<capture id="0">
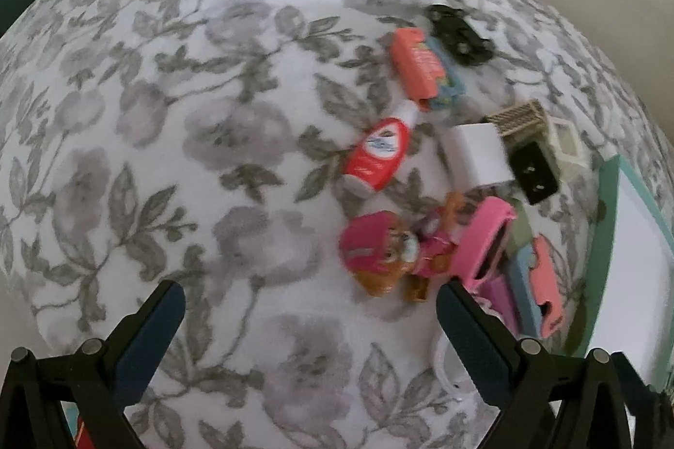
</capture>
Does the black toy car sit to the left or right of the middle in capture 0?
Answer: right
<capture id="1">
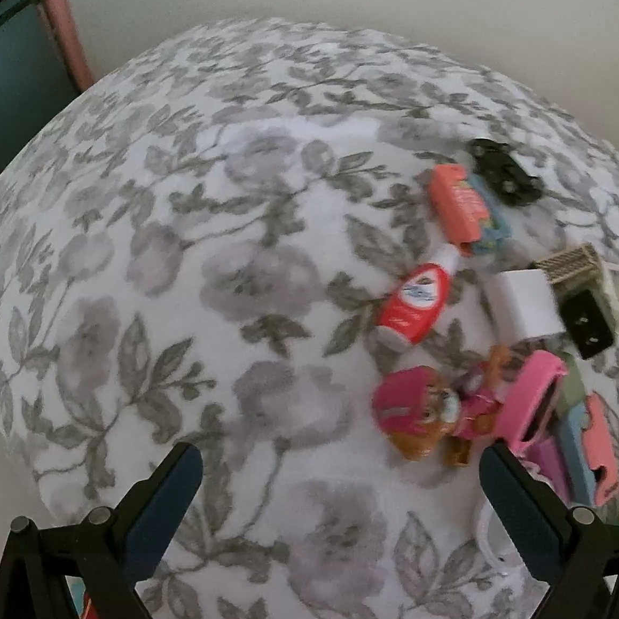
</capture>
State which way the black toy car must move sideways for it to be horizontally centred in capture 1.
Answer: left
